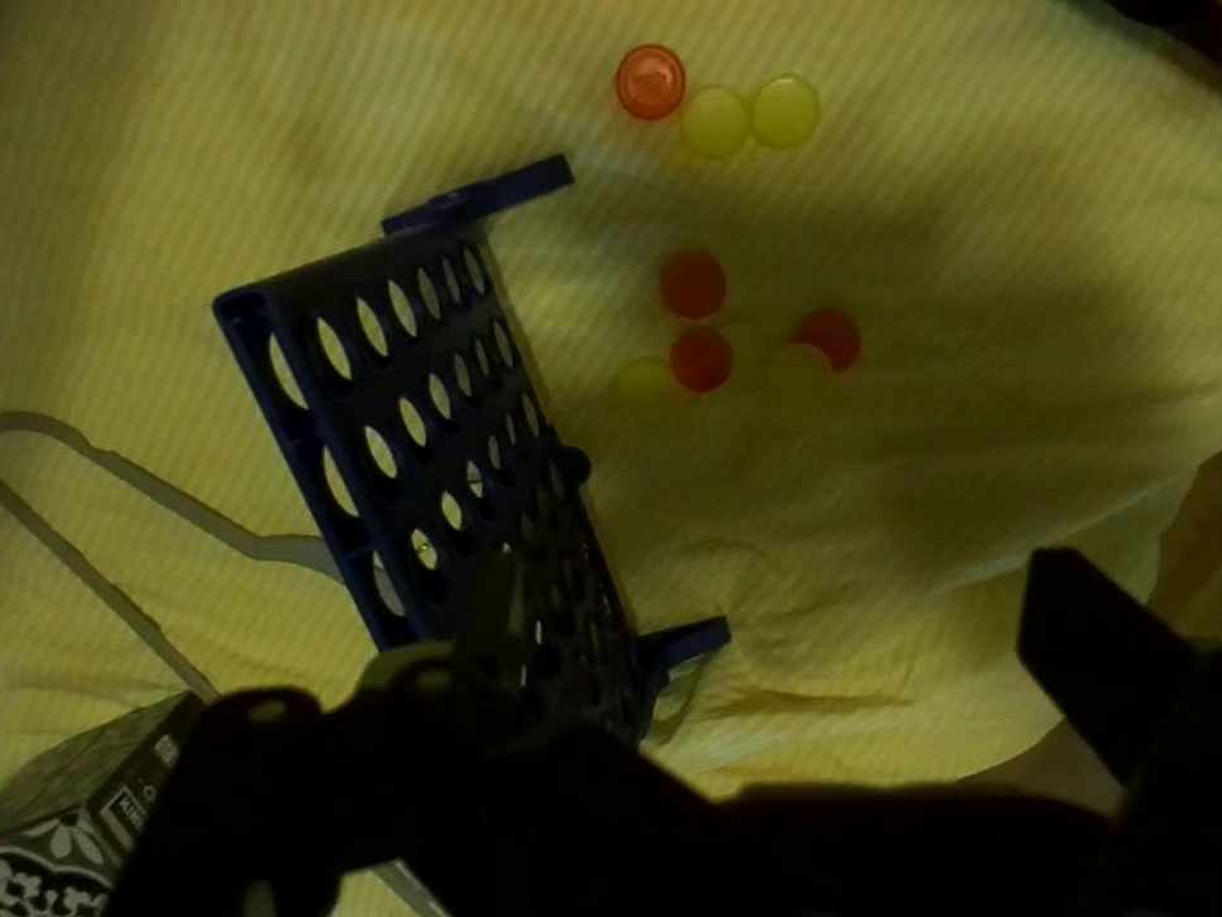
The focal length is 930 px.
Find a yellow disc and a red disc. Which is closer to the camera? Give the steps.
Yellow disc: pixel (787, 99), depth ≈ 42.9 cm
Red disc: pixel (703, 354), depth ≈ 47.5 cm
Compare the depths: 42.9 < 47.5
Closer: yellow disc
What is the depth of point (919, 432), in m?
0.472
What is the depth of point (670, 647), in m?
0.508
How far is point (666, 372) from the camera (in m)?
0.480
